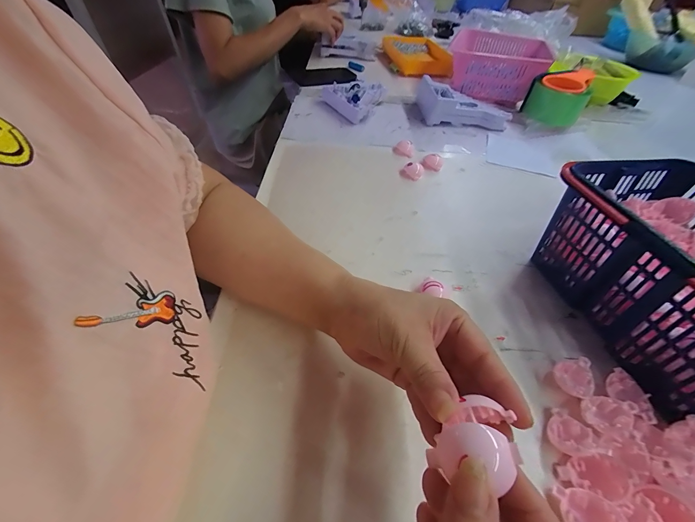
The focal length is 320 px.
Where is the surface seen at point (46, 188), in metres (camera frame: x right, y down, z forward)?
(-0.147, -0.035, 0.154)

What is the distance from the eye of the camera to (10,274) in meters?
0.135

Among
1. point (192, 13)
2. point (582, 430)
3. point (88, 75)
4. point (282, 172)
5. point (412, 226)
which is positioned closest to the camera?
point (88, 75)

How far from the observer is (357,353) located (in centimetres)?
22.4

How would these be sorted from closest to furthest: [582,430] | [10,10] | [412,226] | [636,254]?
[10,10] < [582,430] < [636,254] < [412,226]

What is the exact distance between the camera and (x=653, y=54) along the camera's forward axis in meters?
1.007

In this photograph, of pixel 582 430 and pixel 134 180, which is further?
pixel 582 430

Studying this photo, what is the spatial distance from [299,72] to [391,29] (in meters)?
0.459

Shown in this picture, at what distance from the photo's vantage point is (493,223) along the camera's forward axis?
1.358 ft

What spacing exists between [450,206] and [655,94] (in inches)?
32.84

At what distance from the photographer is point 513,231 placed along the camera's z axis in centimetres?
40.2

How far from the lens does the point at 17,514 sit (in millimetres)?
135

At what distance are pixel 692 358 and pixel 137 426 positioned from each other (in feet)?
1.214

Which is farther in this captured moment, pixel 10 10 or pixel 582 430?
pixel 582 430

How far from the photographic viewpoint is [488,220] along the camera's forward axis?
41.8 cm

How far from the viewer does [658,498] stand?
0.642 feet

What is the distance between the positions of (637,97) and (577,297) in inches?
30.96

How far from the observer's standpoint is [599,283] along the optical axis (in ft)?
0.969

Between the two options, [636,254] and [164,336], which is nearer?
[164,336]

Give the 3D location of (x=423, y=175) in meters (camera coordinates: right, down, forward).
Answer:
(0.117, -0.132, 0.489)

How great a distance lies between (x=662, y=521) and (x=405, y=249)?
276mm

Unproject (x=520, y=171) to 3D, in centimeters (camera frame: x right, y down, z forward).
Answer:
(28.3, -14.5, 51.7)

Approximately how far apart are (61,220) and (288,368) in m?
0.175
